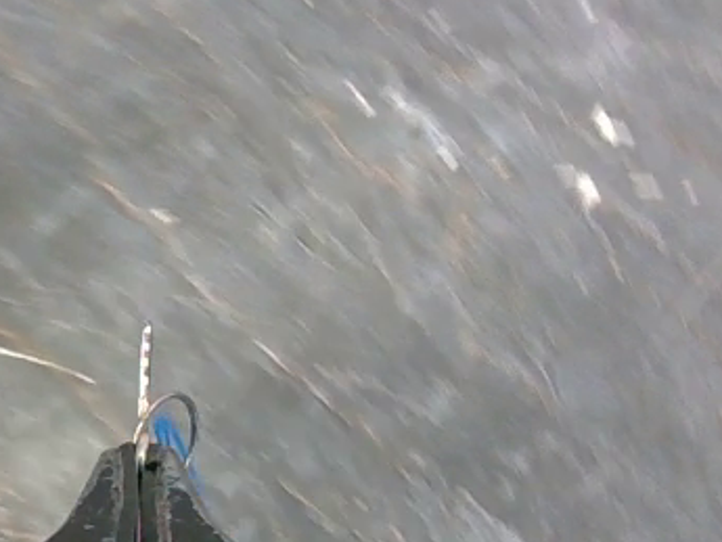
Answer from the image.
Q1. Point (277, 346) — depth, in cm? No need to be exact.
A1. Around 26cm.

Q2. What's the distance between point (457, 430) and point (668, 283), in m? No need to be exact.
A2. About 0.08m apart.

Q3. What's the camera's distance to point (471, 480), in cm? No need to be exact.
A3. Close to 25cm.

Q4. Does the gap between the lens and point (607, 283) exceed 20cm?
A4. yes

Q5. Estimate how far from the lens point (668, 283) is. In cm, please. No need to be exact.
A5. 29cm.

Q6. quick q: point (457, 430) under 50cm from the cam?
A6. yes

